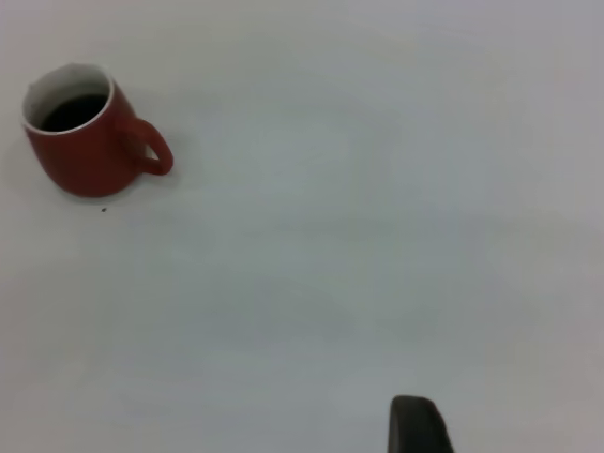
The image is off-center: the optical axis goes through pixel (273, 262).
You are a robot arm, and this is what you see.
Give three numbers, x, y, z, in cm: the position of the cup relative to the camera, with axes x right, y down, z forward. (-15.2, -9.6, 53.6)
